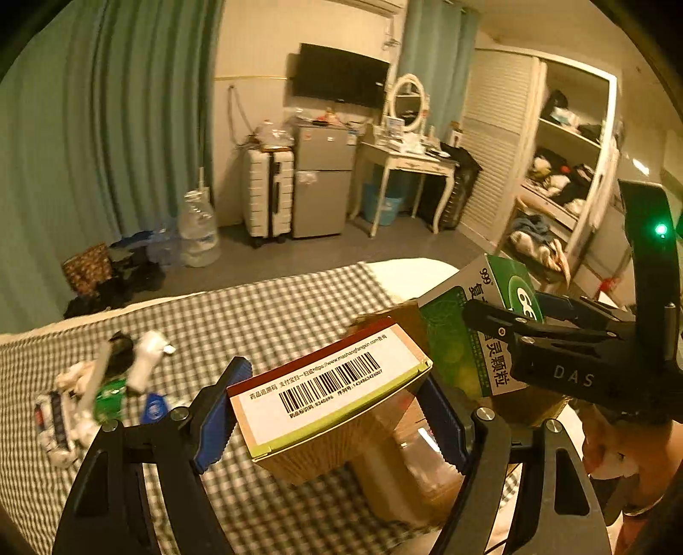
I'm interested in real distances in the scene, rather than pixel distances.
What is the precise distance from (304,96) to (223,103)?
0.582m

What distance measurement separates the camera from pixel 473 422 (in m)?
0.068

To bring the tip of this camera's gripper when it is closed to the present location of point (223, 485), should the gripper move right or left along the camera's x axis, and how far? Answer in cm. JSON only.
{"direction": "left", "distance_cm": 13.3}

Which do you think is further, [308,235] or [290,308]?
[308,235]

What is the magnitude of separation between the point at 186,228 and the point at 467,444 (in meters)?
1.584

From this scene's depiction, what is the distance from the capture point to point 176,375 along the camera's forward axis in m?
0.332

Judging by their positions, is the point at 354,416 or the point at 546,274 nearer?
the point at 354,416

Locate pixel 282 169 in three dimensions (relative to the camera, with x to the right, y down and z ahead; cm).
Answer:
(-31.1, -73.5, 146.7)

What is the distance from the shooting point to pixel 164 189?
5.167 feet

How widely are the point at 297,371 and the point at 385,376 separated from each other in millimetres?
30

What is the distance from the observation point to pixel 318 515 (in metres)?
0.223

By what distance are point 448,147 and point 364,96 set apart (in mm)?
909

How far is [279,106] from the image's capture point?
153.3 cm

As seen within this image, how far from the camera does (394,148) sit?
66.50 inches

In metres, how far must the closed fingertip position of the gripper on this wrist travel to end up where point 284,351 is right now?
0.286

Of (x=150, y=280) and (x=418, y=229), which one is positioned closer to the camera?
(x=150, y=280)

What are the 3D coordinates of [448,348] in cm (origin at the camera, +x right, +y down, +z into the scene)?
(8.8, 4.4, 18.4)

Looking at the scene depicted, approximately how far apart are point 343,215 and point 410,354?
6.250 ft

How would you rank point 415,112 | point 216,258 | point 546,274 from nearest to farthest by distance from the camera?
point 546,274, point 216,258, point 415,112

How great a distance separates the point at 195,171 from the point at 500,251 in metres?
2.153

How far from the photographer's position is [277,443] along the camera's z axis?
2.79 inches

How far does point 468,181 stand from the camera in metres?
2.076

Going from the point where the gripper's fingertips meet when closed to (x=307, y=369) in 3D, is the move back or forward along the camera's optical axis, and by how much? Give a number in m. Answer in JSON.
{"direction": "back", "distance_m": 0.042}

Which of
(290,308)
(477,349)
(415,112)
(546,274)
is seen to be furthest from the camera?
(415,112)

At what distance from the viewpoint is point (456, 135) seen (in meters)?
2.093

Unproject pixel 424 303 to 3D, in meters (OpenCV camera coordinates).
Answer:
(0.073, 0.010, 0.204)

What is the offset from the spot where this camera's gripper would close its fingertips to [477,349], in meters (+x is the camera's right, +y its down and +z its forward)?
(0.102, 0.007, 0.032)
